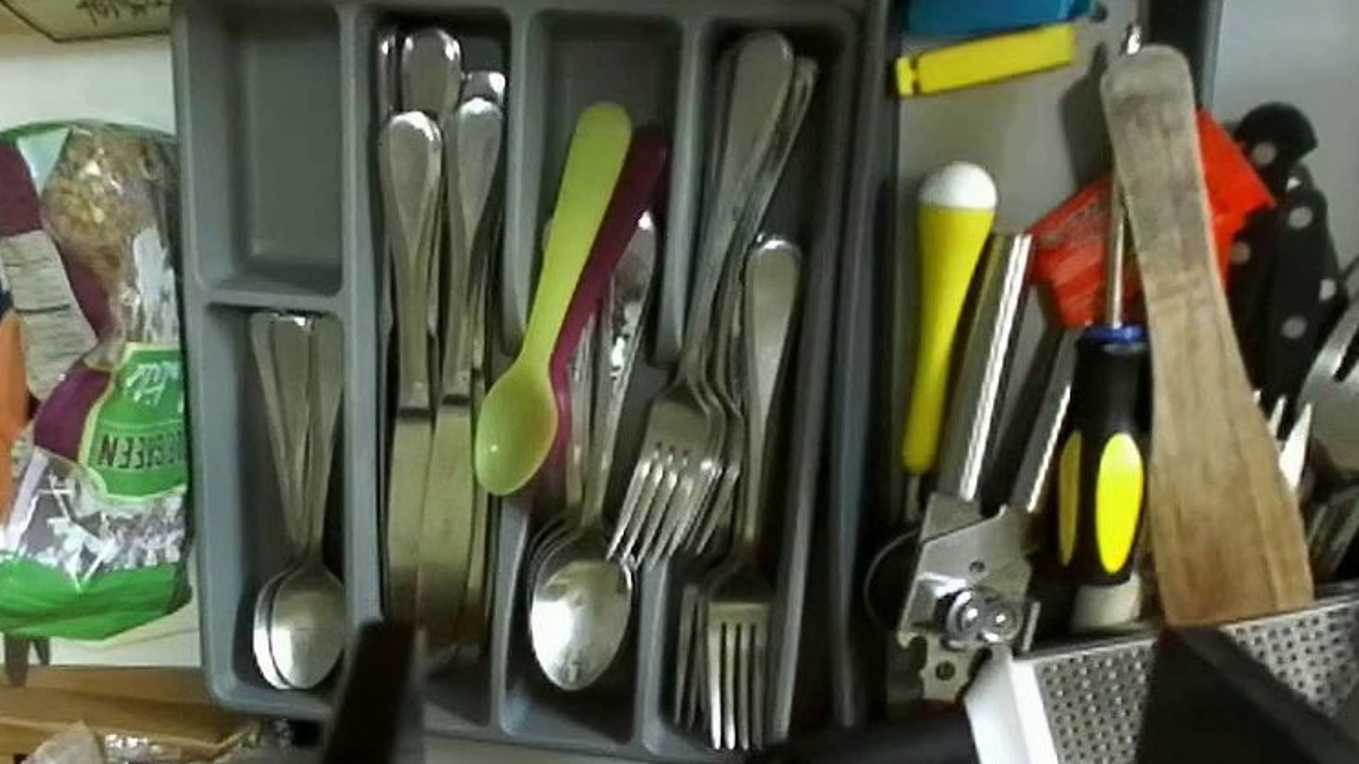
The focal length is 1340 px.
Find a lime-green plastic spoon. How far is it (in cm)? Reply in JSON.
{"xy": [518, 421], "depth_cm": 54.4}
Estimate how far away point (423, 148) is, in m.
0.514
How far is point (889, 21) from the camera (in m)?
0.455
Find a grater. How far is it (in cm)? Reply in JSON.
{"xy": [1054, 704], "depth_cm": 51.4}
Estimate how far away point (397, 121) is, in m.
0.512
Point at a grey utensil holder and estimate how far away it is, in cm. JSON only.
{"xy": [273, 37], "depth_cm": 53.0}
